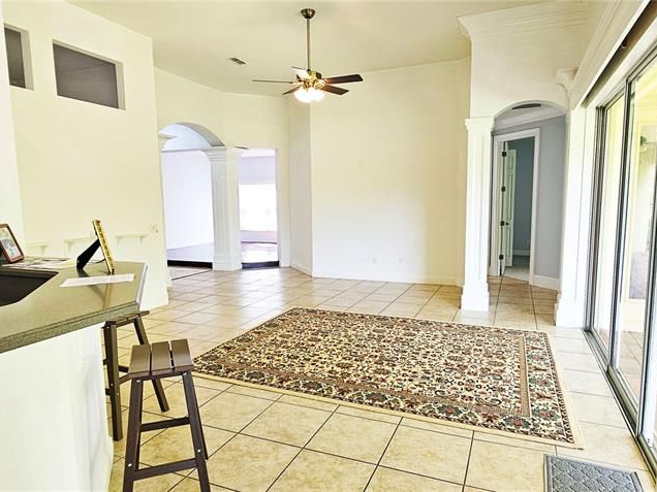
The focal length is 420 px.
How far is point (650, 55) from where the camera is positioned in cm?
239

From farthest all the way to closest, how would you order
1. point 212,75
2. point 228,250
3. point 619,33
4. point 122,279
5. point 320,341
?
point 228,250, point 212,75, point 320,341, point 619,33, point 122,279

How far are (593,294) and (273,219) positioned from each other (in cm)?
1132

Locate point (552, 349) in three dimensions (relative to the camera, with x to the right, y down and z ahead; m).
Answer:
(1.94, 0.89, 3.61)

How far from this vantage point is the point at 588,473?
2021 millimetres

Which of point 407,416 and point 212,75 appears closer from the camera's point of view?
point 407,416

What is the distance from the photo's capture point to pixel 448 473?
206 centimetres

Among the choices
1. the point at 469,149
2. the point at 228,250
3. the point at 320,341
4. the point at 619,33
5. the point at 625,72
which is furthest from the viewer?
the point at 228,250

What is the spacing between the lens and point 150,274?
5.20m

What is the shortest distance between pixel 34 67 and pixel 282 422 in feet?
12.2

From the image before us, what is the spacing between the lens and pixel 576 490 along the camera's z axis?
1912 mm

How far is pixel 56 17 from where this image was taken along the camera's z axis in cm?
397

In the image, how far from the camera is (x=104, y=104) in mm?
4611

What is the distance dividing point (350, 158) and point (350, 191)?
1.70 feet

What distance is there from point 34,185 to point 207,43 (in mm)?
2530

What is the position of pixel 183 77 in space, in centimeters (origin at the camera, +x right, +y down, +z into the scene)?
(-217, -253, 644)

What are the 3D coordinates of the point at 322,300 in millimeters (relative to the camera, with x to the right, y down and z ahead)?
(-65, 713, 5520)

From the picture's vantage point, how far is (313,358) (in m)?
3.51

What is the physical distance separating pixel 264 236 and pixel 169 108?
782 cm

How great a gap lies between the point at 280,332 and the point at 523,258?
265 inches

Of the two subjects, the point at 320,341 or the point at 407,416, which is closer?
the point at 407,416

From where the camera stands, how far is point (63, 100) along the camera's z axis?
406 cm

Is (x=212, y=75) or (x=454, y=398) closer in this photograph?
(x=454, y=398)
